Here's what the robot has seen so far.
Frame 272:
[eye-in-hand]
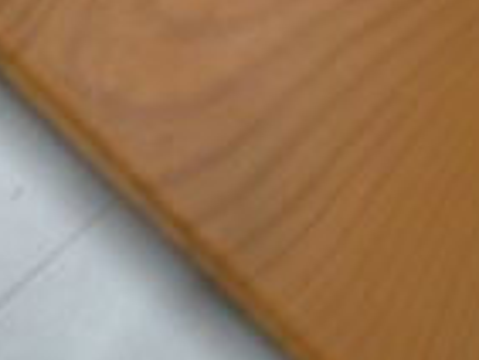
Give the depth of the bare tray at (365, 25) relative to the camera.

about 217 mm

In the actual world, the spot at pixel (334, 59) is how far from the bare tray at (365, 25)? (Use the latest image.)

about 16 mm

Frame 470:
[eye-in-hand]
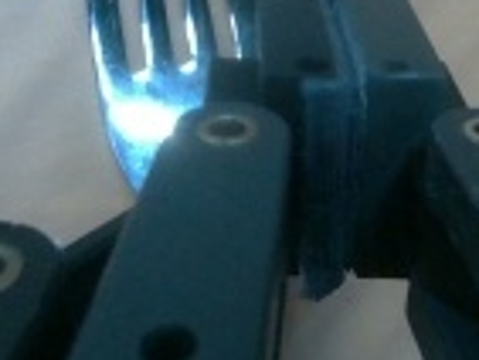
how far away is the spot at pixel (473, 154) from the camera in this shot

about 75 mm

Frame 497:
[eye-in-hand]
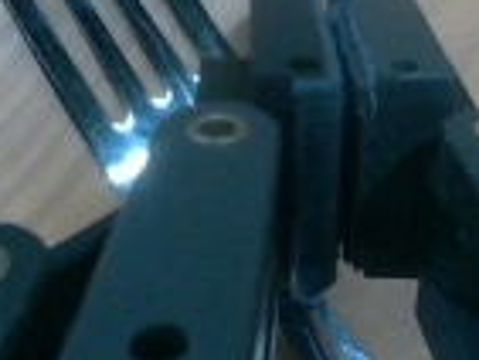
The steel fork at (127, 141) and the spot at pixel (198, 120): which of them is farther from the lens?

the steel fork at (127, 141)

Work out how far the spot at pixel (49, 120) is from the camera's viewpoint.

about 102 mm

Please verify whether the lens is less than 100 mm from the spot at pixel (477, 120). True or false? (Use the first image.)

false

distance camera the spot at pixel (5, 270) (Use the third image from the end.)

about 181 mm

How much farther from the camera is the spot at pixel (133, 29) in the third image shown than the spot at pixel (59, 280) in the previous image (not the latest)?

36 mm

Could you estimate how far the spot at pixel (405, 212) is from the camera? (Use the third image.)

about 86 mm

